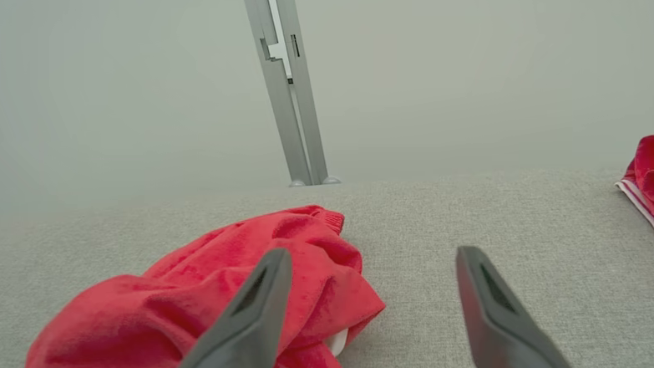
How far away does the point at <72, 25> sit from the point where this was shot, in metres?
0.779 metres

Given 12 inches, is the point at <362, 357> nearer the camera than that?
yep

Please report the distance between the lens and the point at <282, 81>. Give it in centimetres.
76.4 centimetres

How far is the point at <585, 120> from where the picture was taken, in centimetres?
69.8 centimetres

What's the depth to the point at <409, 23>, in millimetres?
683 millimetres

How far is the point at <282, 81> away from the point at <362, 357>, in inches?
24.0 inches

